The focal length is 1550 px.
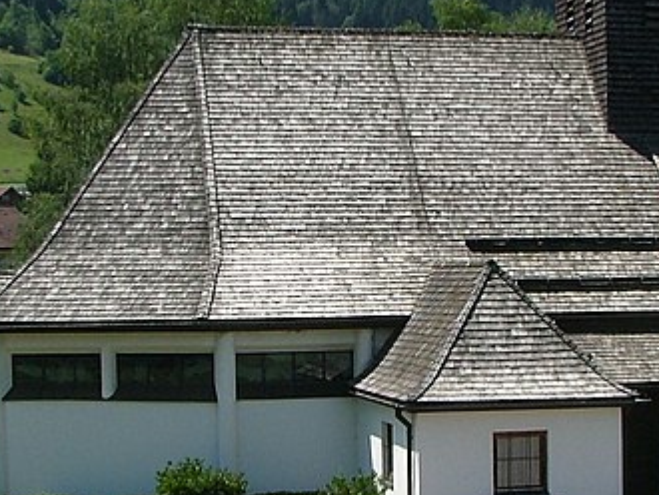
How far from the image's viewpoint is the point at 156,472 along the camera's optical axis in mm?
30515

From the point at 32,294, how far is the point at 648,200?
43.3ft

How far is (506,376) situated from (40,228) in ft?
112

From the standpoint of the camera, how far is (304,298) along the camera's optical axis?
30684mm

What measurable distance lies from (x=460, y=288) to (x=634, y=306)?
4.24 meters

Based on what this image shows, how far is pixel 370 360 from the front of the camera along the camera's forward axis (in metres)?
30.7

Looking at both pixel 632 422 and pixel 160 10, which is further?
pixel 160 10

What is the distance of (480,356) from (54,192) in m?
33.3

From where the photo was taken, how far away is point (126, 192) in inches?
1289

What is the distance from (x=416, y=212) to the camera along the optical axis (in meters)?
32.9

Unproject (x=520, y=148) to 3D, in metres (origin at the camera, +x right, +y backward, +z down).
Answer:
(4.25, -34.40, -2.21)

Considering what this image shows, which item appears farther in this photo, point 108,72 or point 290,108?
point 108,72

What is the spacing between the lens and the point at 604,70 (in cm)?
3550

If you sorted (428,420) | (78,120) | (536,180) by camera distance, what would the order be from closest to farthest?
(428,420) < (536,180) < (78,120)

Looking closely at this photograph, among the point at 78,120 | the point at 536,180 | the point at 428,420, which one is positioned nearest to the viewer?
the point at 428,420

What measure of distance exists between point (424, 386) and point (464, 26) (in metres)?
40.3

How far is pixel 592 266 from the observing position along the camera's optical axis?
3216cm

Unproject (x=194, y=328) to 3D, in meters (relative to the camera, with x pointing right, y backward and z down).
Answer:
(-2.57, -29.99, 1.55)

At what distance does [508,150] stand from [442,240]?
3.24 meters

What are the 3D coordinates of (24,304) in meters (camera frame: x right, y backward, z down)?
(-5.87, -30.55, 1.11)

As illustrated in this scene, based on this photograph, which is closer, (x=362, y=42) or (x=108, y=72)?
(x=362, y=42)

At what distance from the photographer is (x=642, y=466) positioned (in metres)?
31.2

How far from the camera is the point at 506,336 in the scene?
2777cm
